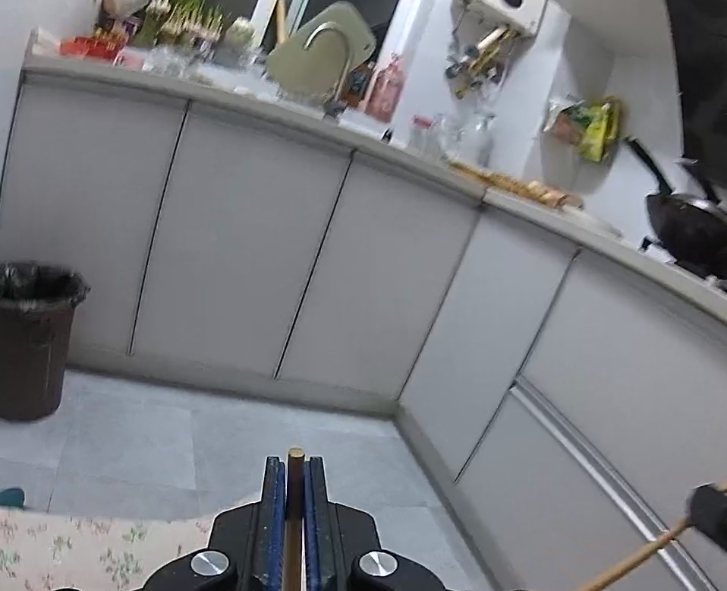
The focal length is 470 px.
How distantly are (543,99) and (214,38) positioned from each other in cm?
116.2

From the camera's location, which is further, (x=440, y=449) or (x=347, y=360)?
(x=347, y=360)

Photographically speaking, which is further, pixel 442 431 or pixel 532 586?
pixel 442 431

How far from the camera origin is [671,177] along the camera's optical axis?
1272 mm

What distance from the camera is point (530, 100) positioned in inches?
61.87

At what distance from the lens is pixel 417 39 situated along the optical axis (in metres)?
1.606

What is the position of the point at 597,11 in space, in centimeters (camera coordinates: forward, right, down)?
(126.9, 84.9, -101.2)

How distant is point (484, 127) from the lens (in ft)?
5.516

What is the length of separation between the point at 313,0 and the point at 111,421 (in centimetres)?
162.4

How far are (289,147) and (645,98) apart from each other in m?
1.321

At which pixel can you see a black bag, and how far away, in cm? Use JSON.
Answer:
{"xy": [25, 336], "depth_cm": 73.8}

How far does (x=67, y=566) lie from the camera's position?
1.103 feet

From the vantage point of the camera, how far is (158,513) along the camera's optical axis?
2.523 feet

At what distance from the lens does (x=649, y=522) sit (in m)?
0.628

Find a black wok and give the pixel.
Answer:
(704, 238)

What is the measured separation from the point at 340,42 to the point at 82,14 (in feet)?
2.584

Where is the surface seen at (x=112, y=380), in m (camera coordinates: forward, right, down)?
(1.093, -0.659, 0.212)

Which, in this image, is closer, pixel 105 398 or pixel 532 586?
pixel 532 586

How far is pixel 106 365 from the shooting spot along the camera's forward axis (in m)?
1.081
